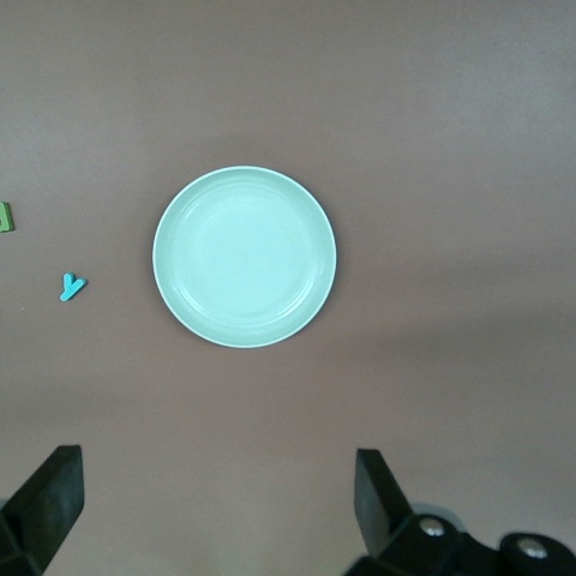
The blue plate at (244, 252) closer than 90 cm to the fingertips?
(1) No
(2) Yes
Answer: 2
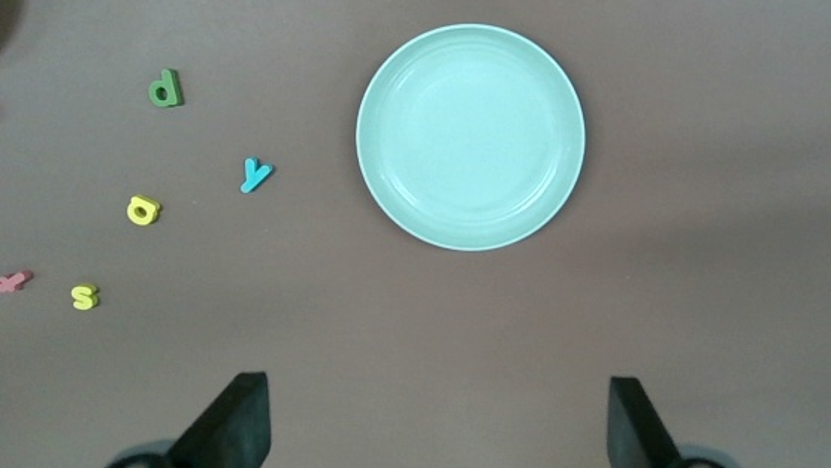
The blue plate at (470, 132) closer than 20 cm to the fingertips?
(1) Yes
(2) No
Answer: 2
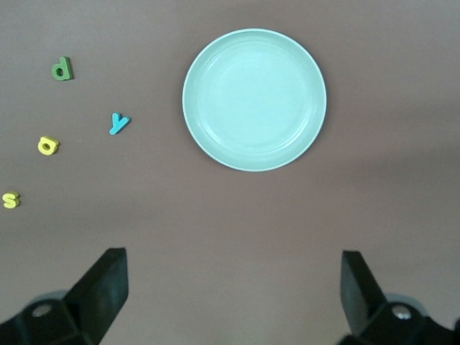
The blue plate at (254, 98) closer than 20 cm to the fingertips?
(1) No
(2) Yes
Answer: 1
